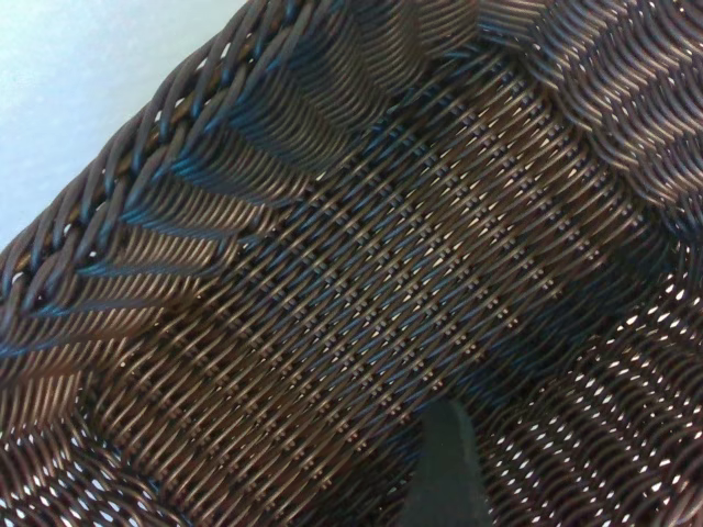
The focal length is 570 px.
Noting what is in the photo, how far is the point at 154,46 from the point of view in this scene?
0.772ft

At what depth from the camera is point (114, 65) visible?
23.8cm

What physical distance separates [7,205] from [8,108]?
0.04m

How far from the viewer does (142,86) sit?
24.0cm

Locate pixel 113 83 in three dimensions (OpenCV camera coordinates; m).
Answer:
(-0.103, -0.069, 0.240)

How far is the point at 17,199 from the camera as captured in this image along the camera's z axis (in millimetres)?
251

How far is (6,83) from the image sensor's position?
24.0 cm

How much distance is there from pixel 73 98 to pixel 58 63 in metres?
0.01

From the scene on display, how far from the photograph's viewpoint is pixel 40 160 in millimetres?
247

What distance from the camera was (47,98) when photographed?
9.50 inches

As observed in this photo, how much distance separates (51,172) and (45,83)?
0.04 m

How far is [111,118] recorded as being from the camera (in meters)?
0.24

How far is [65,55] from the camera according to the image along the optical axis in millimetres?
237

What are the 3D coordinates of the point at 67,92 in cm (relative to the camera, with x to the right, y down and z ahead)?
(-12.2, -6.6, 24.0)

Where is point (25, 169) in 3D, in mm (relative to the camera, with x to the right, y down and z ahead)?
(-144, -34, 248)
